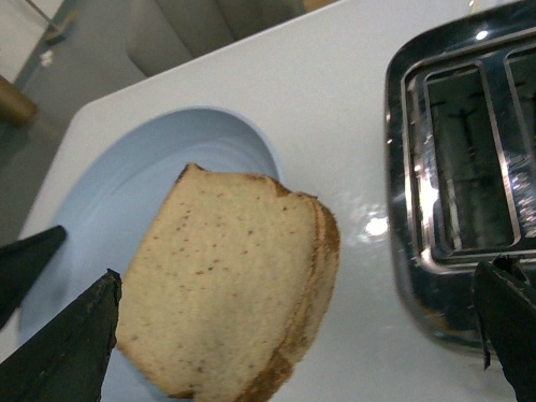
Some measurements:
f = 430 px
does the gripper need to shift right to line up with the bread @ (228, 282)
Reply YES or NO. Answer: NO
Are my finger tips less than 5 inches off from the plate @ (106, 213)? Reply YES or NO. Answer: NO
What's the forward offset of the bread @ (228, 282) from the fingertips along the tool axis in inches? Answer: Estimated 2.5 inches.
In the gripper's frame, where vertically is the bread @ (228, 282) compared with the gripper's line of pointing in inches? Answer: Target offset 2.4 inches down.
